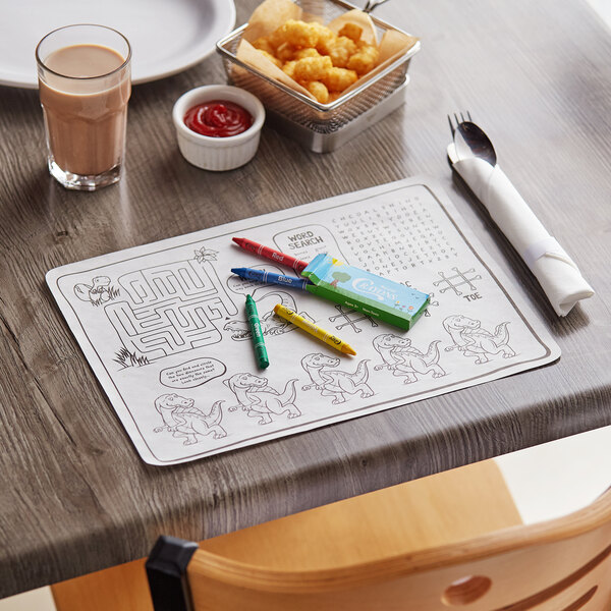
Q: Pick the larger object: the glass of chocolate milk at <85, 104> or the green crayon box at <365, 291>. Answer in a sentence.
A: The bigger of the two, the glass of chocolate milk at <85, 104> or the green crayon box at <365, 291>, is the glass of chocolate milk.
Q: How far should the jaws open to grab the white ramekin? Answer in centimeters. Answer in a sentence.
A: Width-wise, the white ramekin comes in at 8.2 cm.
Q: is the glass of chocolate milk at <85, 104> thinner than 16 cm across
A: yes
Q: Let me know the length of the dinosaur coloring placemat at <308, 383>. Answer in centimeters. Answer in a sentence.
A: The maximum extent of the dinosaur coloring placemat at <308, 383> is roughly 34.9 cm.
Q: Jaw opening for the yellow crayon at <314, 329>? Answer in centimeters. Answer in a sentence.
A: Edge to edge, the yellow crayon at <314, 329> spans 0.8 cm.
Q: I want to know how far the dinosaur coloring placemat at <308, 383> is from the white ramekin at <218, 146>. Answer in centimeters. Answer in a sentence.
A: Going straight from the dinosaur coloring placemat at <308, 383> to the white ramekin at <218, 146> covers 25.9 cm.
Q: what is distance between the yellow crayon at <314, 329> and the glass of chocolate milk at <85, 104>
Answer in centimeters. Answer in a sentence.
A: The distance of the yellow crayon at <314, 329> from the glass of chocolate milk at <85, 104> is about 27.4 cm.
